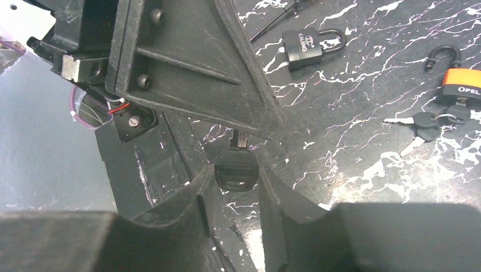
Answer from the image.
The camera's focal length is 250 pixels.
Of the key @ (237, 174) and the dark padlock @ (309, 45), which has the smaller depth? the key
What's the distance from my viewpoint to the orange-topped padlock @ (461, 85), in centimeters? 27.8 cm
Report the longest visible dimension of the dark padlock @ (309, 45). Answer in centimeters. 8.9 cm
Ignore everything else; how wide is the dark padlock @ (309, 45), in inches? 2.0 in
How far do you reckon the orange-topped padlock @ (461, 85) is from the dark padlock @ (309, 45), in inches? 7.2 in
